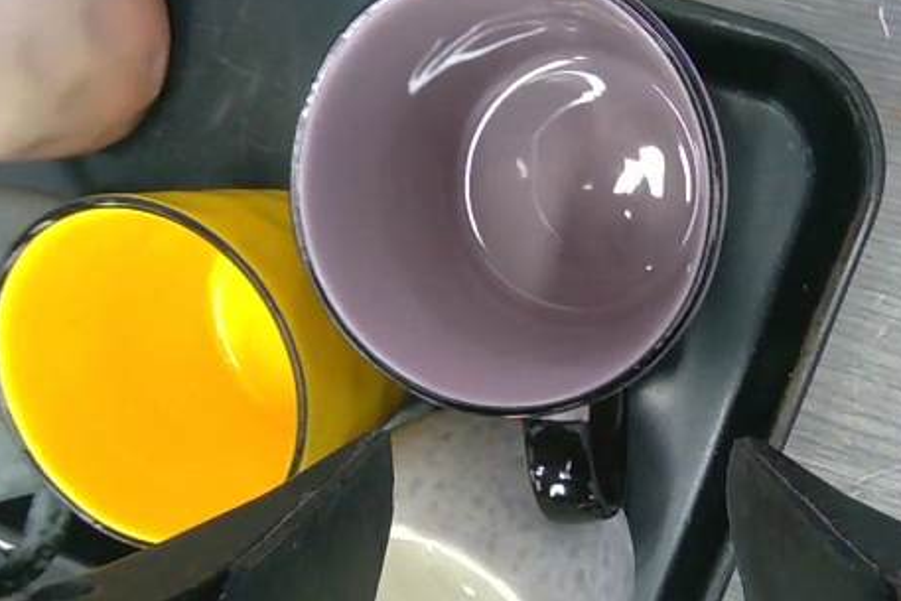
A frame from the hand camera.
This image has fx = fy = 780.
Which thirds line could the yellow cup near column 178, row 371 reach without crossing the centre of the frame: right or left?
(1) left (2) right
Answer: (1)
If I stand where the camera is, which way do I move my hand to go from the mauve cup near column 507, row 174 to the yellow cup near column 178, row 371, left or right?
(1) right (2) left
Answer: (2)
